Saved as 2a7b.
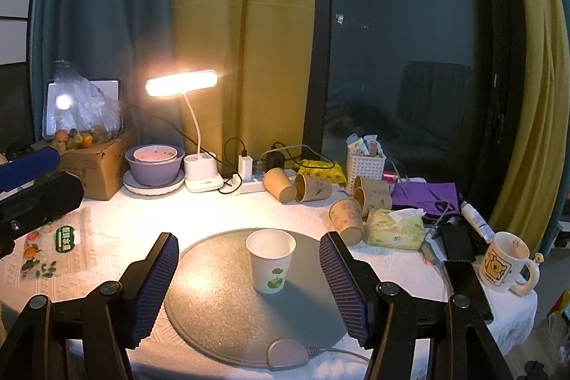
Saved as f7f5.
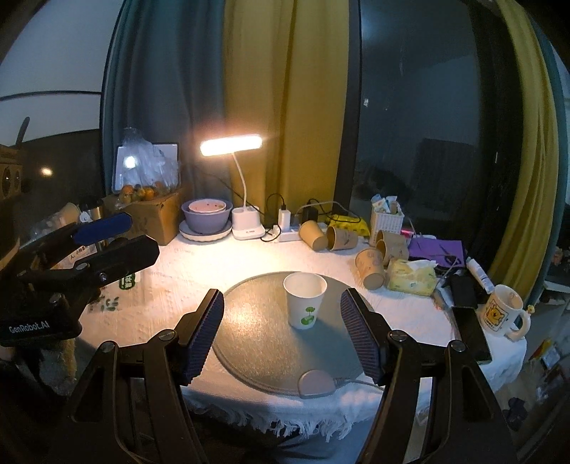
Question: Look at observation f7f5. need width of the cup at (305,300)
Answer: about 5.6 cm

